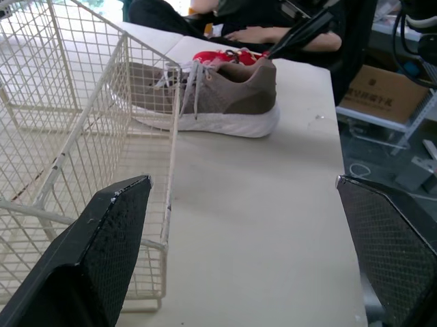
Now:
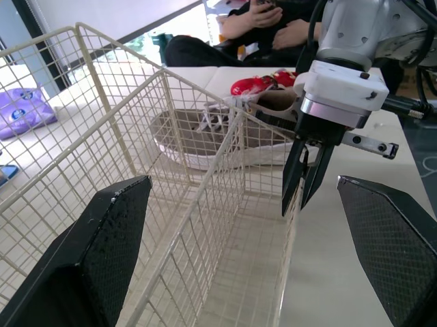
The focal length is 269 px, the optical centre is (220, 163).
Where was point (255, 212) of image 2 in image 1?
[198, 171]
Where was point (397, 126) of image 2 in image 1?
[334, 120]
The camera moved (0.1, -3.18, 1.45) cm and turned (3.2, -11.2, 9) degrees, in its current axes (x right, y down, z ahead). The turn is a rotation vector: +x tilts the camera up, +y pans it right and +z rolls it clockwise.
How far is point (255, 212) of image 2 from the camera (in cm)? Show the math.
Match in image 1: (198, 171)
Lens distortion: small
Without the rotation = (198, 171) rotated by (-3.2, 11.2, -9) degrees = (253, 185)
Disparity in y = 185 − 212 = -27 px
Pixels from centre = 185 − 163 = 22 px
Depth = (focal length × move down − pixels from centre × move ahead) ÷ disparity = (269 × (-3.18) − 22 × 1.45) ÷ (-27) = (-855.42 − 31.9) ÷ (-27) = -887.32 ÷ (-27) = 32.9 cm
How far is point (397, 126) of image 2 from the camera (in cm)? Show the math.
Match in image 1: (334, 120)
Lens distortion: small
Without the rotation = (334, 120) rotated by (-3.2, 11.2, -9) degrees = (393, 108)
Disparity in y = 108 − 126 = -18 px
Pixels from centre = 108 − 163 = -55 px
Depth = (focal length × move down − pixels from centre × move ahead) ÷ disparity = (269 × (-3.18) − (-55) × 1.45) ÷ (-18) = (-855.42 − (-79.75)) ÷ (-18) = -775.67 ÷ (-18) = 43.1 cm
